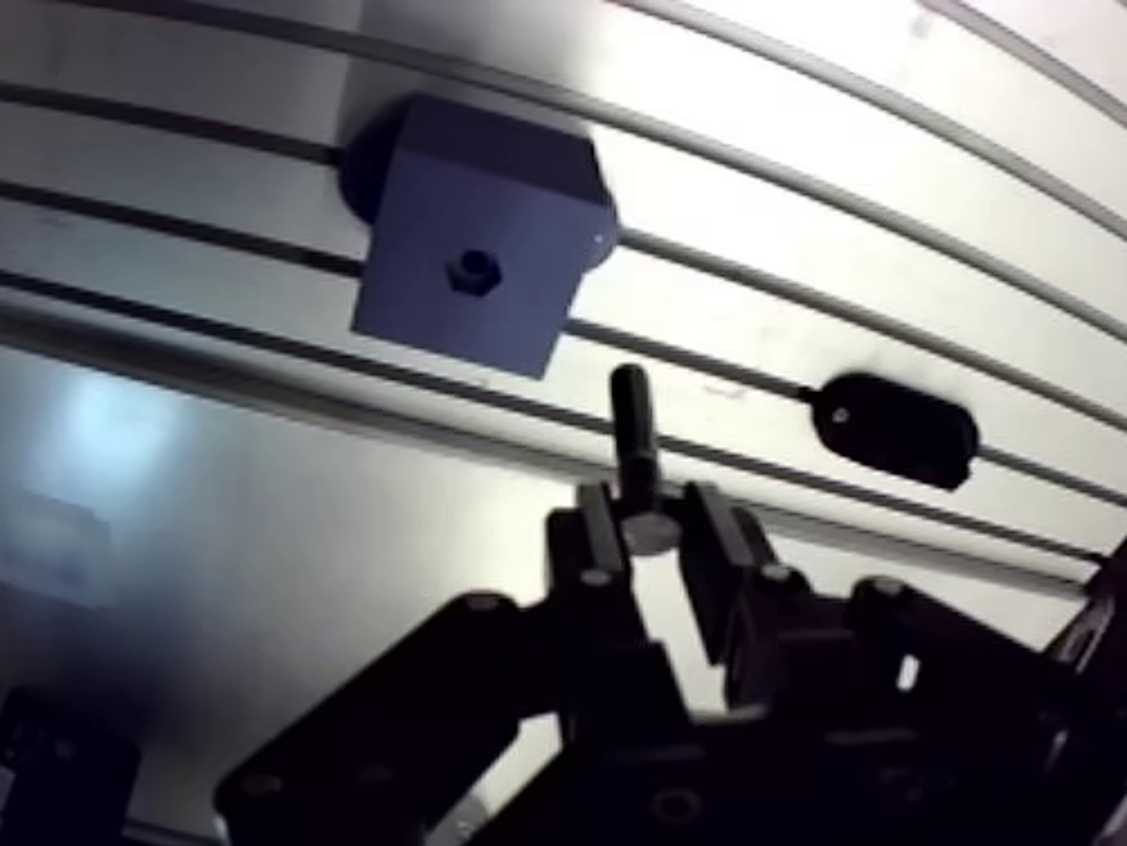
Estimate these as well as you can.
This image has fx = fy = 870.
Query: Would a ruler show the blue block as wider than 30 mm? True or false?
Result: true
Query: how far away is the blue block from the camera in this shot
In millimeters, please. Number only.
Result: 283
